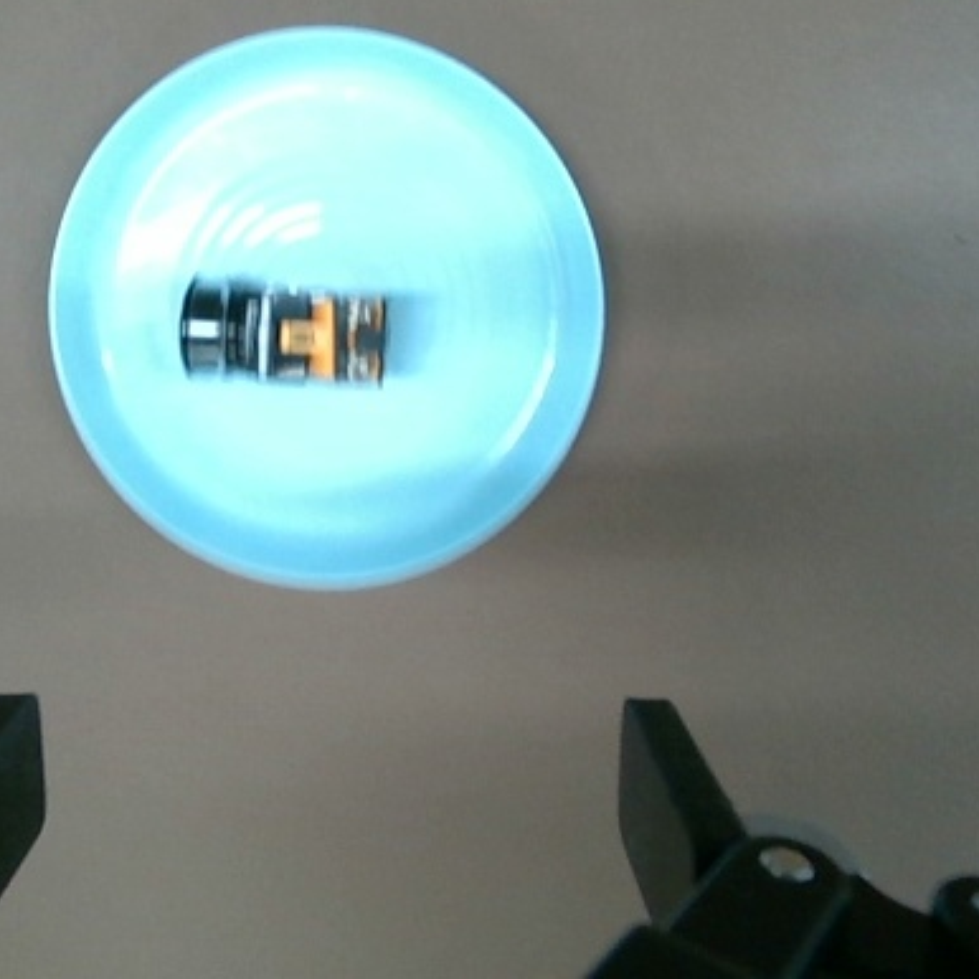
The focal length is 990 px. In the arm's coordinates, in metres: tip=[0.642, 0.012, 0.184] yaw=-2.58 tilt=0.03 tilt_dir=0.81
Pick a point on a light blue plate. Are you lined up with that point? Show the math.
Light blue plate: at (336, 523)
Where the gripper would land: (380, 506)
Offset right in the picture ≈ -0.016 m
Offset up in the picture ≈ -0.005 m
Picture right, in the arm's axes = (cos(yaw), sin(yaw)) = (cos(-2.58), sin(-2.58)) = (-0.846, -0.533)
Picture up, in the arm's axes = (-sin(yaw), cos(yaw)) = (0.533, -0.846)
Move = offset right · picture right + offset up · picture up = -0.016 · (-0.846, -0.533) + (-0.005) · (0.533, -0.846) = (0.011, 0.013) m
Target = tip + move = (0.642, 0.012) + (0.011, 0.013) = (0.653, 0.025) m
Distance to move = √(0.011² + 0.013²) = 0.017 m
Lined up (within 0.02 m)? 0.017 < 0.02, so yes
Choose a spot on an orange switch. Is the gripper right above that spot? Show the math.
Orange switch: at (298, 333)
Where the gripper would land: (380, 506)
Offset right in the picture ≈ -0.023 m
Offset up in the picture ≈ 0.064 m
Picture right, in the arm's axes = (cos(yaw), sin(yaw)) = (cos(-2.58), sin(-2.58)) = (-0.846, -0.533)
Picture up, in the arm's axes = (-sin(yaw), cos(yaw)) = (0.533, -0.846)
Move = offset right · picture right + offset up · picture up = -0.023 · (-0.846, -0.533) + 0.064 · (0.533, -0.846) = (0.054, -0.042) m
Target = tip + move = (0.642, 0.012) + (0.054, -0.042) = (0.696, -0.030) m
Distance to move = √(0.054² + (-0.042)²) = 0.068 m
Lined up (within 0.02 m)? 0.068 ≥ 0.02, so no
